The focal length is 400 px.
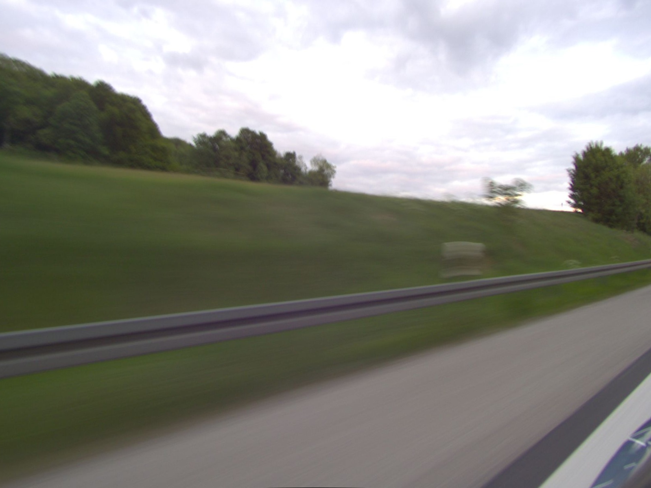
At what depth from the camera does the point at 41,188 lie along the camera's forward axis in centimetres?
732

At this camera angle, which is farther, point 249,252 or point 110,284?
point 249,252

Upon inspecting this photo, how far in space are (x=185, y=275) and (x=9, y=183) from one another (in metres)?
3.67

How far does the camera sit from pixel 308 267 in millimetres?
8728

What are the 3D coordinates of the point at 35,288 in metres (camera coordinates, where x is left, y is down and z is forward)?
(4.00, 0.59, 5.48)

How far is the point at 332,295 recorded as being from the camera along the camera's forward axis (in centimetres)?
843

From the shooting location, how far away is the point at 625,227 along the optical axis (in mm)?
39069

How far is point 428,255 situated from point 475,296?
5.42m

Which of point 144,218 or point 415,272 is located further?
point 415,272

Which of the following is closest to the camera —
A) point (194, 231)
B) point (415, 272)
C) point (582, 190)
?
point (194, 231)

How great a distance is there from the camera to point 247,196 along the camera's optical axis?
11.0 meters

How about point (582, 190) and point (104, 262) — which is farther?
point (582, 190)

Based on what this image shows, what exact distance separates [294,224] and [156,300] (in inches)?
185

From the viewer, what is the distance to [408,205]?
17854 mm

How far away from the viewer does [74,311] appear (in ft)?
17.0

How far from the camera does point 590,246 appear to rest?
995 inches

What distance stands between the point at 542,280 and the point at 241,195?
7777 mm

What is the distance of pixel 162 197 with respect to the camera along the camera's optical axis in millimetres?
9111

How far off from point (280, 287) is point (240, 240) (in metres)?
1.44

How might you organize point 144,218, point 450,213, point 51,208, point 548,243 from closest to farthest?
1. point 51,208
2. point 144,218
3. point 450,213
4. point 548,243

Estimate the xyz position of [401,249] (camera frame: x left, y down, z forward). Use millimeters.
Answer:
(-2189, 135, 11692)

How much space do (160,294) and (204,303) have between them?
0.71 m

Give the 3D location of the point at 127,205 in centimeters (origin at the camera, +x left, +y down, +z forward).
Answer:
(389, -73, 782)
